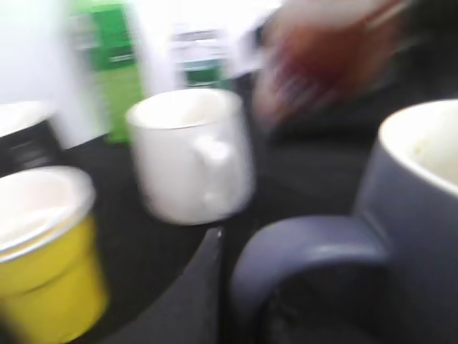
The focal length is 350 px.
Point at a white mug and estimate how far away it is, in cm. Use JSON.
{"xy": [191, 153], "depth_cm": 25.4}
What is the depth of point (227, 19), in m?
0.590
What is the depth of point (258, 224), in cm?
27.9
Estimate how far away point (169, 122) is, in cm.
31.1
